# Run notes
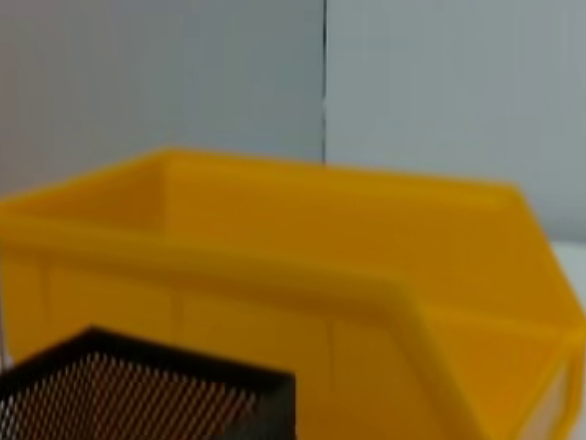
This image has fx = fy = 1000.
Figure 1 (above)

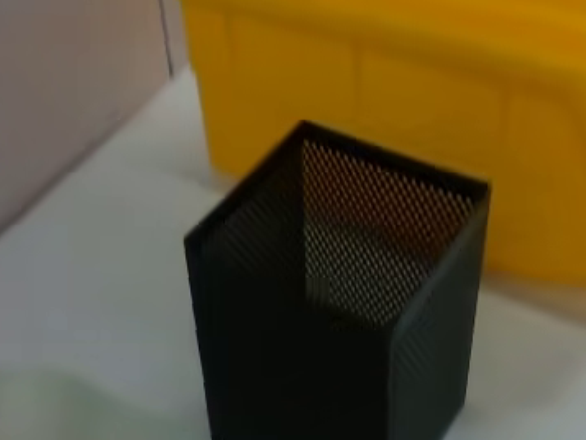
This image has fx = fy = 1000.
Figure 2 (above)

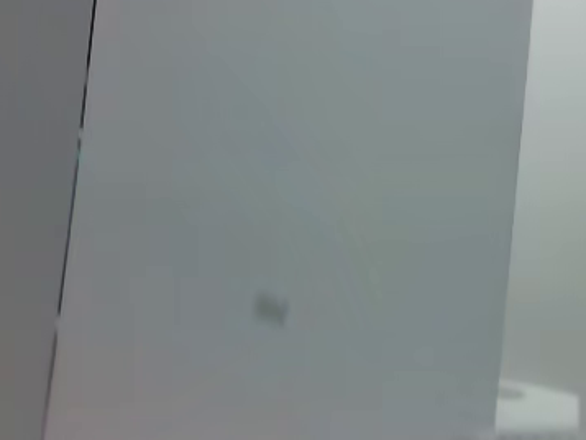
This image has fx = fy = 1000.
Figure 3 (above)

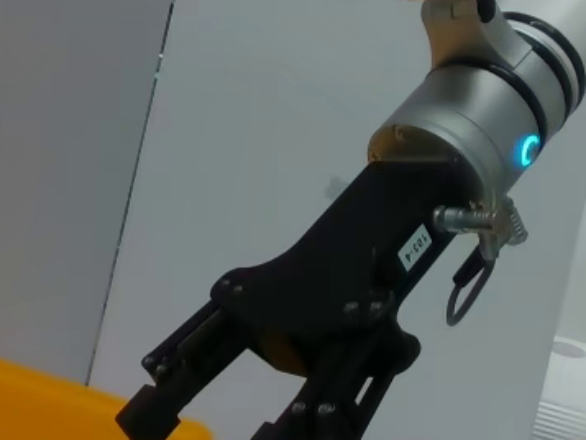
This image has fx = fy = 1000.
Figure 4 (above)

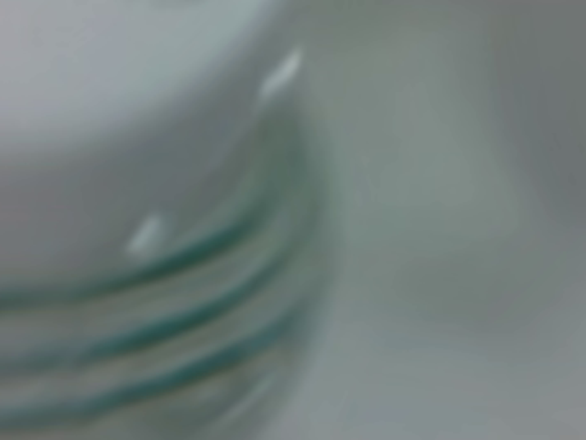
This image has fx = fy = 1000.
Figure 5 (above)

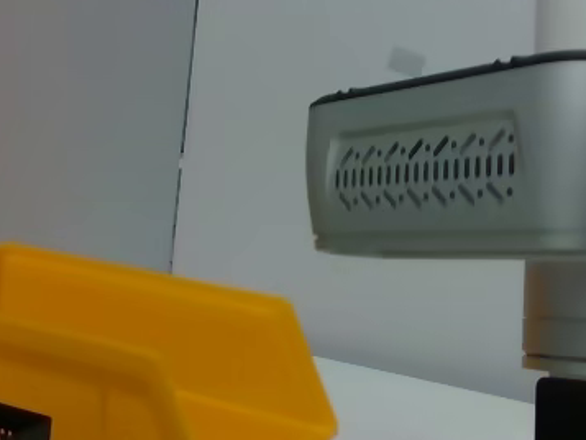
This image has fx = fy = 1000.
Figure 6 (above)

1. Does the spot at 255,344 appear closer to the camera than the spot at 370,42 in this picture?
yes
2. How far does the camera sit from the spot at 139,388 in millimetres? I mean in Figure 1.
Approximately 290 millimeters.
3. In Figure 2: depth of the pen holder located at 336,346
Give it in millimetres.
Around 289 millimeters.
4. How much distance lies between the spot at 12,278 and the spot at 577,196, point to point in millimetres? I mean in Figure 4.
Best guess: 470 millimeters.
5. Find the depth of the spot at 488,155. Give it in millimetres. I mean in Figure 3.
The camera is 882 millimeters from the spot at 488,155.
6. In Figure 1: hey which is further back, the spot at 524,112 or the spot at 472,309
The spot at 524,112, it's more distant.
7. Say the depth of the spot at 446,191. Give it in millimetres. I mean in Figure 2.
324 millimeters.
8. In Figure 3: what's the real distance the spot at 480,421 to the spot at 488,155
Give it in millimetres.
Roughly 230 millimeters.
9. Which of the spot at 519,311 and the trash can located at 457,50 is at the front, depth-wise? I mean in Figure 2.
It's the trash can located at 457,50.
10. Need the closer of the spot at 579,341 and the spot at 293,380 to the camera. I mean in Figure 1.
Should be the spot at 293,380.
